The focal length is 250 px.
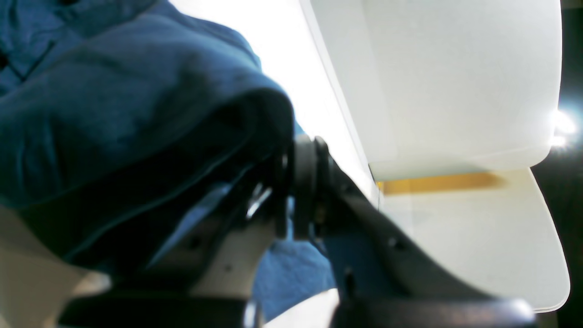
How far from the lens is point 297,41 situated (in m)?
0.462

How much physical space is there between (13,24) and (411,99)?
0.687 metres

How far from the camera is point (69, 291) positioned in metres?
0.135

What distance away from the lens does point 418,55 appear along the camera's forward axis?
56.1 centimetres

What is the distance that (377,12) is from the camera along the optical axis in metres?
0.528

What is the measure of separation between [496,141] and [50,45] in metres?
0.845

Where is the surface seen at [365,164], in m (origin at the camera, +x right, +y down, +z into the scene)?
(0.233, -0.007, 0.827)

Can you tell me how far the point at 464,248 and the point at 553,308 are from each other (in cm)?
21.6

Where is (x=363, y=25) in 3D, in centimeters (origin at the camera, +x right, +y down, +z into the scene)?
(15.0, -31.8, 55.4)

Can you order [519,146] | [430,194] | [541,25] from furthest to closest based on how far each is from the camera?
[430,194] > [519,146] > [541,25]

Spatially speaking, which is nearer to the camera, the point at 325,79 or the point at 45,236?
the point at 45,236

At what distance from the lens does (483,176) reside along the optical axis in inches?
33.16

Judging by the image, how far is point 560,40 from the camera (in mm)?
464

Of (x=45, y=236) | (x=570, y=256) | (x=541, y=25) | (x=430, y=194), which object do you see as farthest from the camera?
(x=570, y=256)

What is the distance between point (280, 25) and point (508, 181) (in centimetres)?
85.4

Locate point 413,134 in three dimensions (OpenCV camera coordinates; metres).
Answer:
(0.337, -0.092, 0.711)

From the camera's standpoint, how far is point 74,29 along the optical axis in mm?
151

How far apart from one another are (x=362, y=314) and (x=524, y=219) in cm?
93.0

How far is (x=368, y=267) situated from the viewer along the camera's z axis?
0.065 metres

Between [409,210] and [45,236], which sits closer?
[45,236]

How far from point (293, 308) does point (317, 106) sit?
1.188 ft

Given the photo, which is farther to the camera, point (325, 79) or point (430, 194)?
point (430, 194)

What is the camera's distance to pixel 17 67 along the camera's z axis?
0.418 feet
